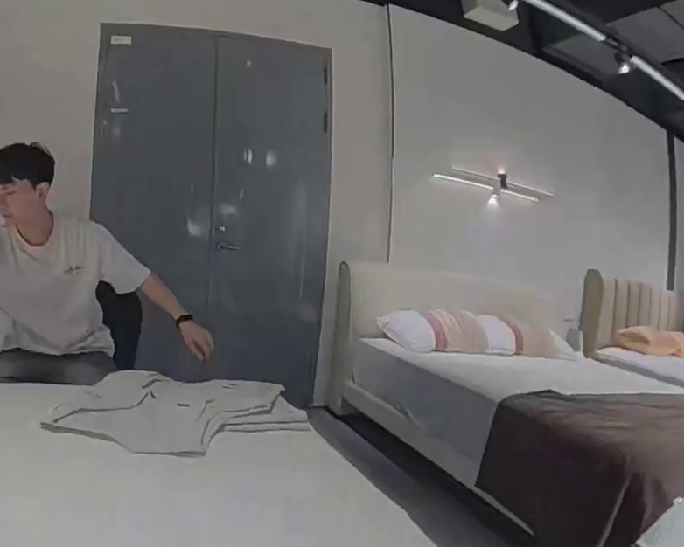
Out of the spot at pixel (x=353, y=285) and the spot at pixel (x=484, y=372), which is closer in?
the spot at pixel (x=484, y=372)
How far does the camera sit from the spot at pixel (x=533, y=377), in m?
~2.27 metres
Give me the depth of the spot at pixel (x=350, y=391). Use m.
~2.92 metres
